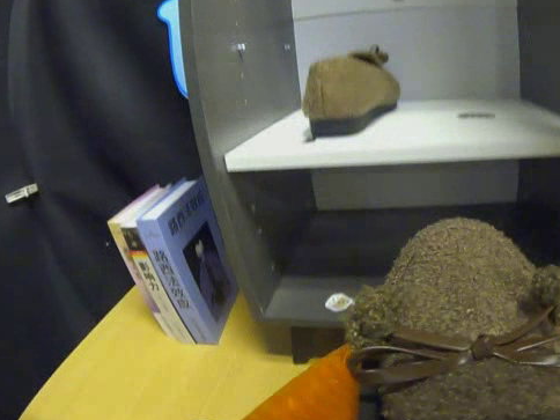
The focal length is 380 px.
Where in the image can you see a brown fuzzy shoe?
(468, 326)

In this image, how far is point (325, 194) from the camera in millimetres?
634

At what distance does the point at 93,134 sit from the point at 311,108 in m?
0.614

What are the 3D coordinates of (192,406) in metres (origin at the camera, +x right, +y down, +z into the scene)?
(-0.139, 0.297, 0.437)

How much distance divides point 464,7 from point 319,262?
18.05 inches

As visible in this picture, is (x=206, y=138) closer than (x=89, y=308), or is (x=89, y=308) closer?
(x=206, y=138)

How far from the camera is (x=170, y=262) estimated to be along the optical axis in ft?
1.574

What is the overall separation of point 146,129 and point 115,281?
16.85 inches

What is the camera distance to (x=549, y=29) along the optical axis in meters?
0.292

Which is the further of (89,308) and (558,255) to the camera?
(89,308)

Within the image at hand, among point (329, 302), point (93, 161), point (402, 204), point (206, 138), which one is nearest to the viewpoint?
point (206, 138)

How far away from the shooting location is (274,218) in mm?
469

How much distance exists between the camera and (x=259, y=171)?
16.69 inches

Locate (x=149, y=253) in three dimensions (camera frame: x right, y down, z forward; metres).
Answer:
(-0.173, 0.066, 0.476)

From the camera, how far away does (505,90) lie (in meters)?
0.451

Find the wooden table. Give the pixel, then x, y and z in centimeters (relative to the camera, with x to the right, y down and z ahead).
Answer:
[141,396], at (-22.3, 30.3, 46.1)

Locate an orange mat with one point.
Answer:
(315, 402)

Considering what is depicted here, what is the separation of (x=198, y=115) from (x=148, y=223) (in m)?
0.200

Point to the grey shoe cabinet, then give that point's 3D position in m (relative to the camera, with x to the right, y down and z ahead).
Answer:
(222, 37), at (-0.065, -0.180, 0.323)

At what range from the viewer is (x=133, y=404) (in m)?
0.446

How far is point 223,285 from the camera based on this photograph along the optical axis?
0.624m
